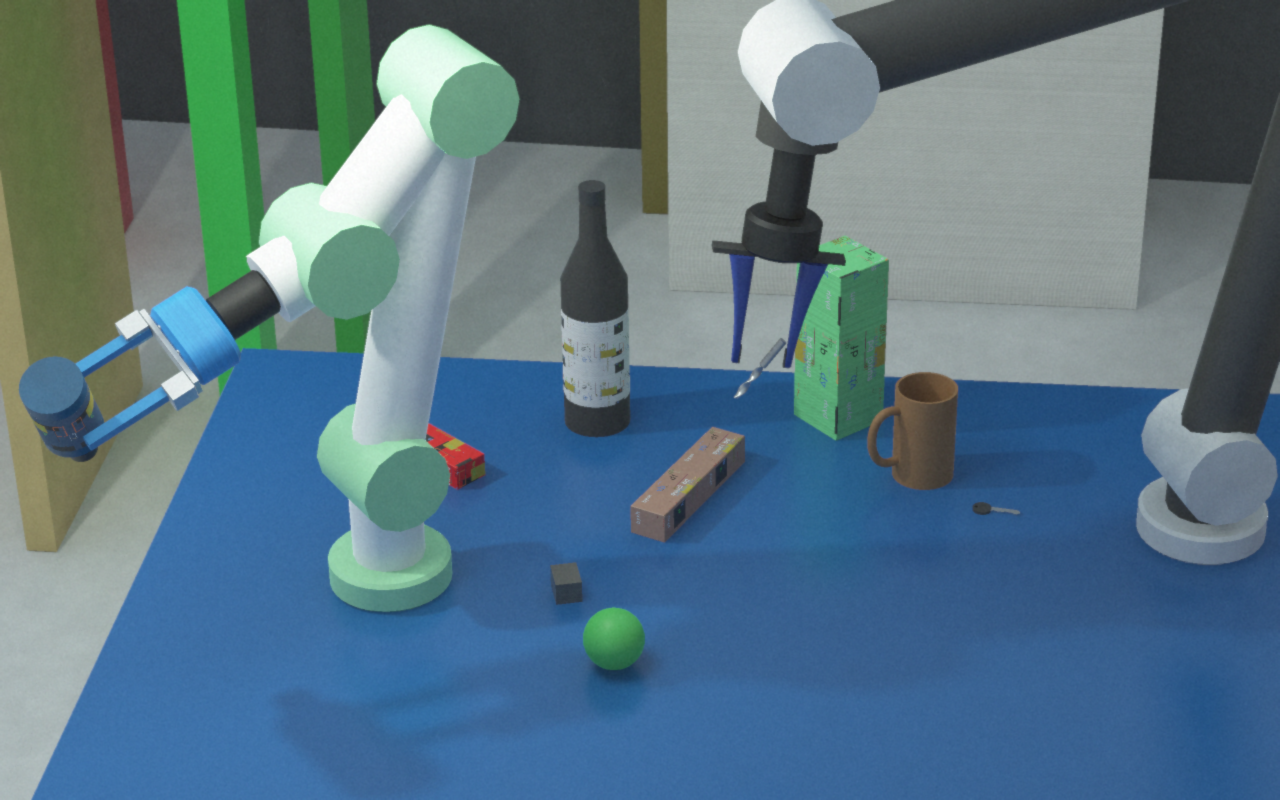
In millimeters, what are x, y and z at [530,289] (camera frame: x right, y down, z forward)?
(-205, -206, 5080)

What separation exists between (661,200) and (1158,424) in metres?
2.519

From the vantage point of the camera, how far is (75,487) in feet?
14.515

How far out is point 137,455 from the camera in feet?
15.079

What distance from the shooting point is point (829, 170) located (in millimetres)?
4901

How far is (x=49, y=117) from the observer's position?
420.8 centimetres

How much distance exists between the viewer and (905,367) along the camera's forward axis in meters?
4.815

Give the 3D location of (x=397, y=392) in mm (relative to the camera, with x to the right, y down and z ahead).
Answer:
(-243, -8, 2725)

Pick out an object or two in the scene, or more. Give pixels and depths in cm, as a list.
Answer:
- ball (613, 638): 269.0 cm
- box (844, 343): 303.4 cm

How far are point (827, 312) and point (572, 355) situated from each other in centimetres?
29.1

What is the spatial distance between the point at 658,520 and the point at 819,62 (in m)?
0.626

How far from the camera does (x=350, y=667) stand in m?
2.737

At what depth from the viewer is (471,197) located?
5410 mm

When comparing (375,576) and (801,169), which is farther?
(375,576)

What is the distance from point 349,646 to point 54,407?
439mm

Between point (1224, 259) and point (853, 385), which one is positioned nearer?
point (853, 385)

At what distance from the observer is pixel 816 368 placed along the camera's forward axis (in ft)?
10.100

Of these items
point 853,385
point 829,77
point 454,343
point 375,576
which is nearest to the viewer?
point 829,77
